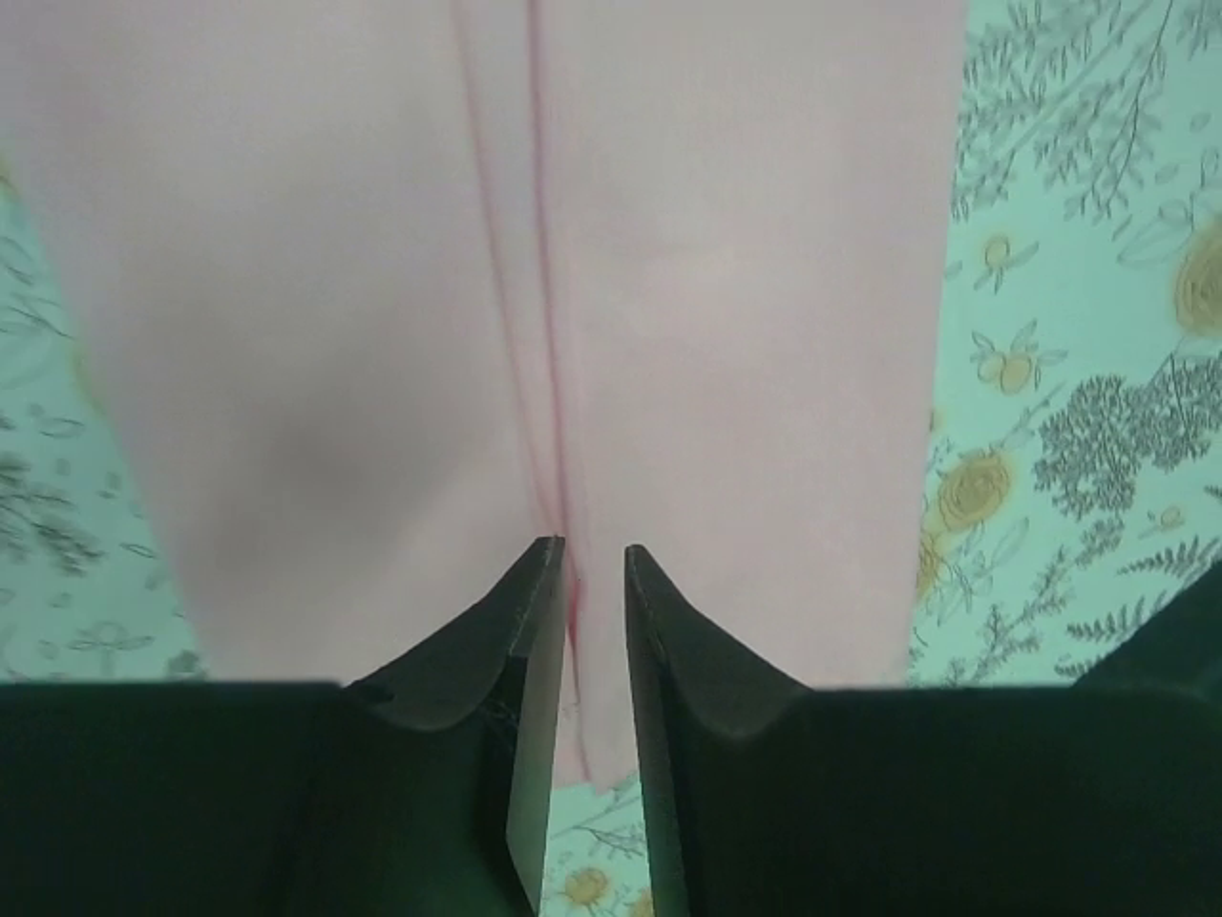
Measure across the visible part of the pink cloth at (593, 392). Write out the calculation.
True size ~ 23.9 cm
Endpoints: (105, 392), (928, 392)
Size in pixels = 928 - 105 = 823 px
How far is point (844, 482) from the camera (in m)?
0.25
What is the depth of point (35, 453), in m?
0.20
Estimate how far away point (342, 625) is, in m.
0.23
